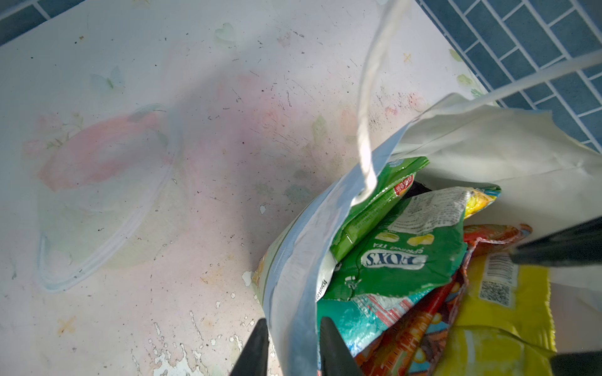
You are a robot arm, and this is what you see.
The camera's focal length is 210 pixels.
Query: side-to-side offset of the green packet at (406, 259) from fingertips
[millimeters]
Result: right by 88 mm
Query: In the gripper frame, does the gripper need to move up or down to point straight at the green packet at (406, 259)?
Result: down
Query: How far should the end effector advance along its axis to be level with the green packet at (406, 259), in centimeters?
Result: 6.5 cm
